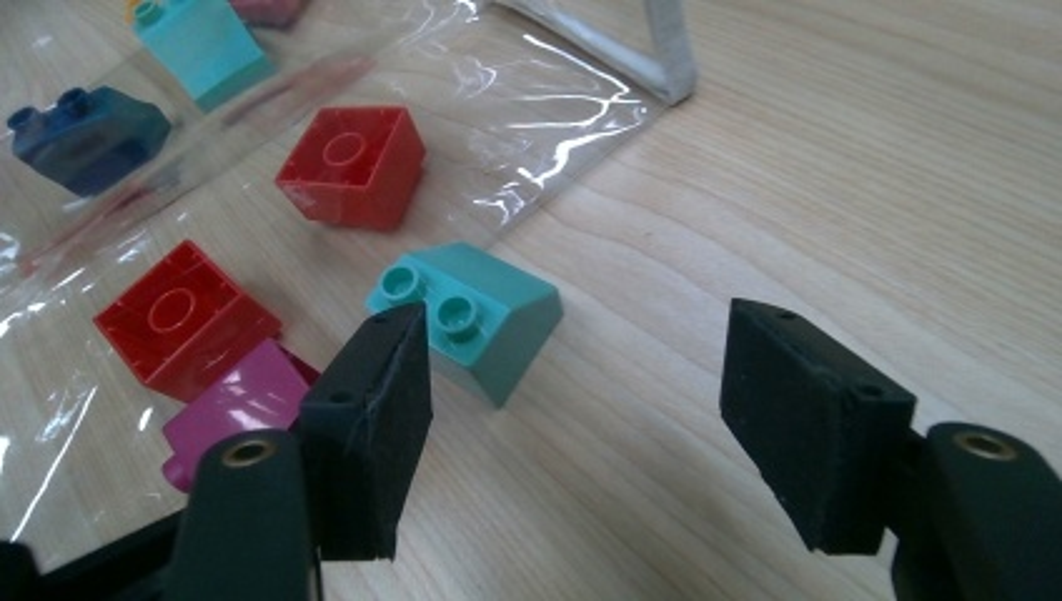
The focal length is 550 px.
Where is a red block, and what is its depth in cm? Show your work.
Position in the image: (181, 326)
Edges: (133, 369), (234, 283)
Size in the image = √((234 − 133)² + (369 − 283)²) = 133 px
Real size ≈ 3.1 cm
Distance = focal length × real size ÷ size in the image = 550 × 3.1 ÷ 133 = 12.8 cm
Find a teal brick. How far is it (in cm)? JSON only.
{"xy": [194, 33], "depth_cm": 19.5}
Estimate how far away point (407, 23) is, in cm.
21.7
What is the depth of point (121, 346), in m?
0.136
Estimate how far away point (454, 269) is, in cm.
12.9
